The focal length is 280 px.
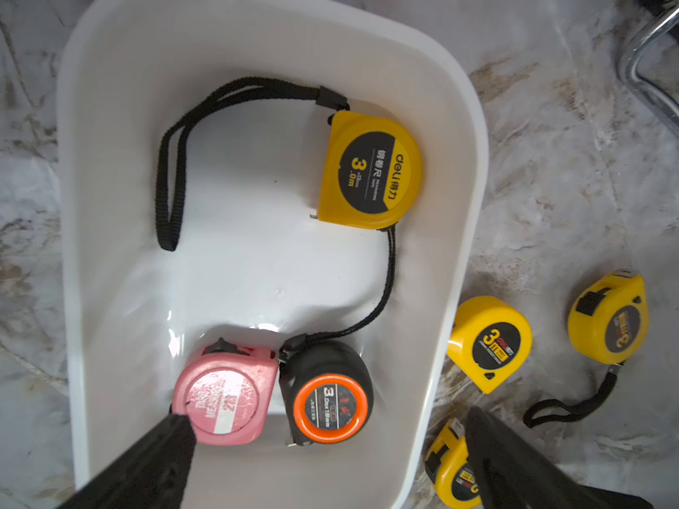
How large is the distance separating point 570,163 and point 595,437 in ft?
0.815

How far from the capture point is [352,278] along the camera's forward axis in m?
0.194

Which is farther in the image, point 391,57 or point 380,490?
point 380,490

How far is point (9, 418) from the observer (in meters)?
0.168

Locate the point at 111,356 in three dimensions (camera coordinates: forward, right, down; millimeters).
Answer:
(129, -108, 45)

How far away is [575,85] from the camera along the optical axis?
7.84 inches

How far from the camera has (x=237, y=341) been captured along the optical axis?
18.6 centimetres

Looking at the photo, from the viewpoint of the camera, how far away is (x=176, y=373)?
0.182m

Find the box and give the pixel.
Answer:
(112, 131)

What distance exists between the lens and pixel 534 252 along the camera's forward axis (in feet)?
0.721

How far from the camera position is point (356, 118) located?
0.498 feet

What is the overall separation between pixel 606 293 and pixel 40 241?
0.372 metres

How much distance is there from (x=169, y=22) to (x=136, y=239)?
0.095 metres

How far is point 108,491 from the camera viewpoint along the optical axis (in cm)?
5.8

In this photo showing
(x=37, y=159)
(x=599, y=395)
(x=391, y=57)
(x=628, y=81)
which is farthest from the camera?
(x=599, y=395)

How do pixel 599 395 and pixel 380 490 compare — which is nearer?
pixel 380 490

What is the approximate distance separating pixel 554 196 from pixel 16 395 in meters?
0.378

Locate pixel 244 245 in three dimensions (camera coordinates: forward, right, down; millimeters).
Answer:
(175, -59, -5)
